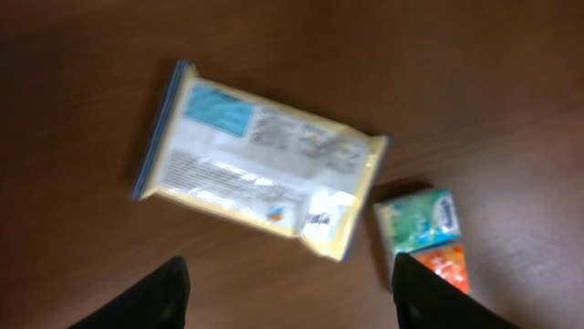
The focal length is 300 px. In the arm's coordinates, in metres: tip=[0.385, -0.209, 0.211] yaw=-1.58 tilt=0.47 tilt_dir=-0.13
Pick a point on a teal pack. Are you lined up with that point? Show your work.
Teal pack: at (418, 220)
Where the gripper would land: (280, 203)
Offset right in the picture: about 0.137 m
Offset up in the picture: about -0.018 m
Picture right, in the arm's axes = (cos(yaw), sin(yaw)) = (cos(-1.58), sin(-1.58)) = (-0.009, -1.000)
Picture up, in the arm's axes = (-sin(yaw), cos(yaw)) = (1.000, -0.009)
Move = offset right * picture right + offset up * picture up = 0.137 * (-0.009, -1.000) + (-0.018) * (1.000, -0.009) = (-0.019, -0.137) m
Goal = tip + move = (0.385, -0.209) + (-0.019, -0.137) = (0.366, -0.346) m
Length of the move = sqrt((-0.019)^2 + (-0.137)^2) = 0.138 m
Lined up (within 0.02 m)? 0.138 >= 0.02, so no
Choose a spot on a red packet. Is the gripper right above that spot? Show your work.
Red packet: at (443, 260)
Where the gripper would land: (280, 203)
Offset right in the picture: about 0.165 m
Offset up in the picture: about -0.058 m
Picture right, in the arm's axes = (cos(yaw), sin(yaw)) = (cos(-1.58), sin(-1.58)) = (-0.009, -1.000)
Picture up, in the arm's axes = (-sin(yaw), cos(yaw)) = (1.000, -0.009)
Move = offset right * picture right + offset up * picture up = 0.165 * (-0.009, -1.000) + (-0.058) * (1.000, -0.009) = (-0.059, -0.164) m
Goal = tip + move = (0.385, -0.209) + (-0.059, -0.164) = (0.326, -0.373) m
Length of the move = sqrt((-0.059)^2 + (-0.164)^2) = 0.174 m
Lined up (within 0.02 m)? 0.174 >= 0.02, so no
